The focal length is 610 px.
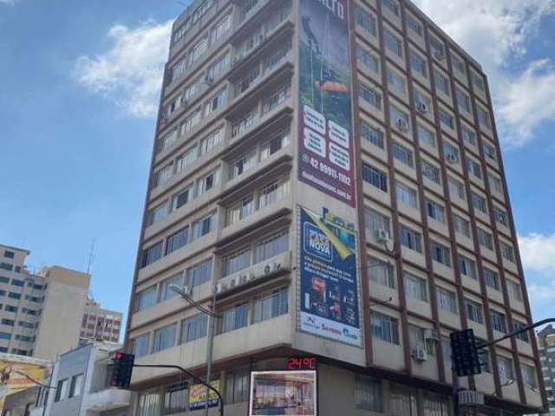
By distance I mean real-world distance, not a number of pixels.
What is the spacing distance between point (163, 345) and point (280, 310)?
11837 mm

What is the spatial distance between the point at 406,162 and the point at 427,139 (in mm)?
4729

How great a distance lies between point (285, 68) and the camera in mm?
36531

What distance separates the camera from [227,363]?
105 feet

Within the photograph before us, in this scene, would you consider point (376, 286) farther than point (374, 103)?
No

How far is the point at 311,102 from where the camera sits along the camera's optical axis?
35.6 metres

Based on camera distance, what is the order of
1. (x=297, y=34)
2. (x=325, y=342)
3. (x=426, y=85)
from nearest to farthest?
1. (x=325, y=342)
2. (x=297, y=34)
3. (x=426, y=85)

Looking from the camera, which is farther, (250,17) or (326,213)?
(250,17)

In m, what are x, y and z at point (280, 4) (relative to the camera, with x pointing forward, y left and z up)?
(40.53, -0.20, 13.51)

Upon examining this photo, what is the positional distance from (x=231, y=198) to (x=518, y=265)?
24701 mm

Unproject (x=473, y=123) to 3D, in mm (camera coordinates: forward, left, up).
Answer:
(51219, -16490, 7098)

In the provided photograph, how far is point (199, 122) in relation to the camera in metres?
45.1

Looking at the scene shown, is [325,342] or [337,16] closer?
[325,342]

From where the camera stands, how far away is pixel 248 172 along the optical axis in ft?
120

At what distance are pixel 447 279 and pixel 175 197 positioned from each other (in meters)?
19.9

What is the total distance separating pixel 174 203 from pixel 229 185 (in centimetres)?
768

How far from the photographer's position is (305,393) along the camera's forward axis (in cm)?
2828

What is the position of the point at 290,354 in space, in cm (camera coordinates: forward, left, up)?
(2902, -64, -699)

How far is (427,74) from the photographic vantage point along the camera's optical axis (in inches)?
1880

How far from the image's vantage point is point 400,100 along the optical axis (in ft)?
141

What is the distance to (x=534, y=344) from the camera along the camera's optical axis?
4469 centimetres

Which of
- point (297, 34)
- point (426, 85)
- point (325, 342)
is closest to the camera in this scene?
point (325, 342)

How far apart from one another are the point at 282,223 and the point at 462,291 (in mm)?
15027
